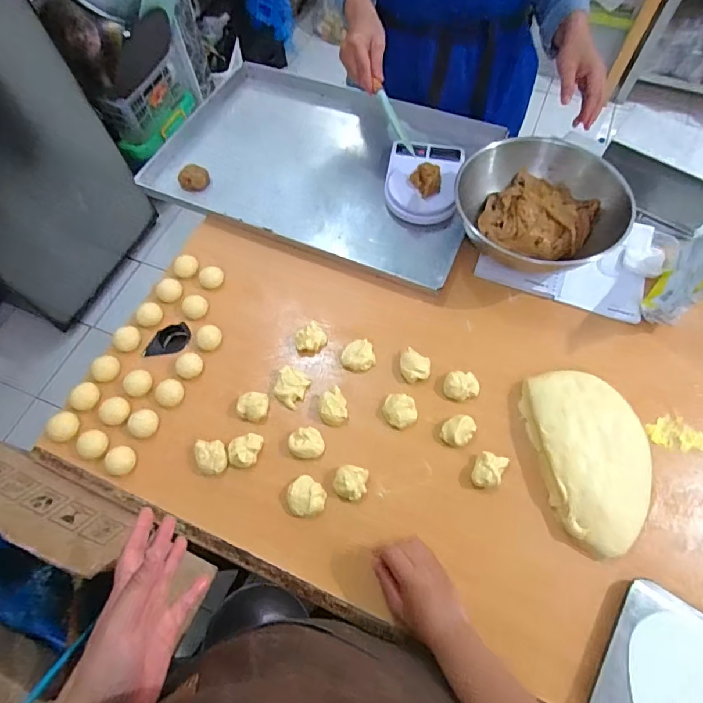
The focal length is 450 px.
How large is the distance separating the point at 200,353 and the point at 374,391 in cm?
27.1

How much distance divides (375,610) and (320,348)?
352 mm

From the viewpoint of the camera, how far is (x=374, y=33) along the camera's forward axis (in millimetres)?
711

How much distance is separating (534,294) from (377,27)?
488 mm

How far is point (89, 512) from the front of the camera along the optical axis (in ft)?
1.922

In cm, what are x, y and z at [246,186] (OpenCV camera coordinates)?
(-19.5, -30.5, 83.8)

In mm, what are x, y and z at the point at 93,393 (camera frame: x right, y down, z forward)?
(-378, 61, 664)

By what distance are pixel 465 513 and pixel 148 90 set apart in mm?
1597

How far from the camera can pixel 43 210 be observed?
1.445 m

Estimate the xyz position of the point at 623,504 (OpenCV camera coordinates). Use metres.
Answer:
(0.336, 0.188, 0.560)

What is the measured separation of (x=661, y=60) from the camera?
5.500 ft

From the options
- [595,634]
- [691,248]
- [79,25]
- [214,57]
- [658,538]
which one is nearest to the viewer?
[595,634]

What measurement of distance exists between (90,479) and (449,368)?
1.722 ft

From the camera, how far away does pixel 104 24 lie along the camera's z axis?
4.226 feet

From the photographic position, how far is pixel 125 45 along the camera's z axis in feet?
4.196

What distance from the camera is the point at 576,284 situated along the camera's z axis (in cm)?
73.2

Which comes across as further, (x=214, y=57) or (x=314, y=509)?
(x=214, y=57)

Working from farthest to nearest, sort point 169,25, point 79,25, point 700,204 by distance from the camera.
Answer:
point 169,25 → point 79,25 → point 700,204

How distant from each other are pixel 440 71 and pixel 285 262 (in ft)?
1.539

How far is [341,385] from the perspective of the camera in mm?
669

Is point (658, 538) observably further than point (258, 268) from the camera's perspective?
No

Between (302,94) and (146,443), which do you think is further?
(302,94)

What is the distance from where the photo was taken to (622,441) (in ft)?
1.922
